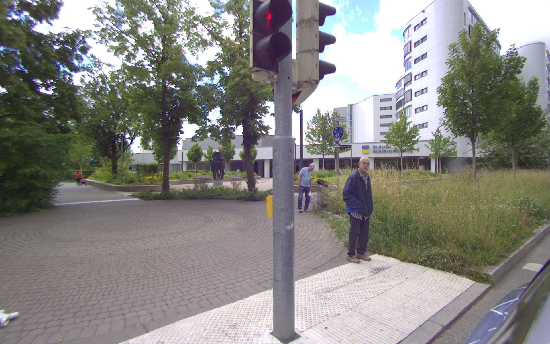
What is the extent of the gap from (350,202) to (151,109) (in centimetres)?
1202

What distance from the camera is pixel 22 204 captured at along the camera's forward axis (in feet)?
30.8

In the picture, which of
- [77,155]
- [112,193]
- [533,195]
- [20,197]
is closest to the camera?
[533,195]

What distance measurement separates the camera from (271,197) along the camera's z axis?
1420cm

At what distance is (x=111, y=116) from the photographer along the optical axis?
2320 cm

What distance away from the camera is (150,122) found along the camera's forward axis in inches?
573

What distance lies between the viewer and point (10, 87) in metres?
9.16

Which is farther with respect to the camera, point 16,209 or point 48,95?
point 48,95

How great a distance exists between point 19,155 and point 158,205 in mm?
4749

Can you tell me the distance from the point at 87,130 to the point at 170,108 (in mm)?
10339

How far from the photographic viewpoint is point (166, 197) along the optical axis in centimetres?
1410

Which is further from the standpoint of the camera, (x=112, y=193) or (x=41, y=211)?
(x=112, y=193)

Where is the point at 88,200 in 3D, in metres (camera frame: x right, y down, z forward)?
(-8.86, 1.47, 13.79)

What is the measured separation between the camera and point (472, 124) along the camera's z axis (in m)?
11.5

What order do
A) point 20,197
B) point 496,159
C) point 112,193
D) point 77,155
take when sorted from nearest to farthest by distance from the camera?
point 20,197 → point 112,193 → point 496,159 → point 77,155

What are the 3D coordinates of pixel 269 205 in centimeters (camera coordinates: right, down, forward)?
(-6, 145, 1153)

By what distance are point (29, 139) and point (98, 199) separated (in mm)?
5299

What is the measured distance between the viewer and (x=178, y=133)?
53.3 ft

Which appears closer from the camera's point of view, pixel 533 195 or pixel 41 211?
pixel 533 195

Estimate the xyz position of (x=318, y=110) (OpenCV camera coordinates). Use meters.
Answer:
(4.54, -5.31, 27.14)

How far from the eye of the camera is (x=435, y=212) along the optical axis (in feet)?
18.5

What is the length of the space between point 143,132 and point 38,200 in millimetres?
5168

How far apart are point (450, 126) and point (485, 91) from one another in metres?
1.81
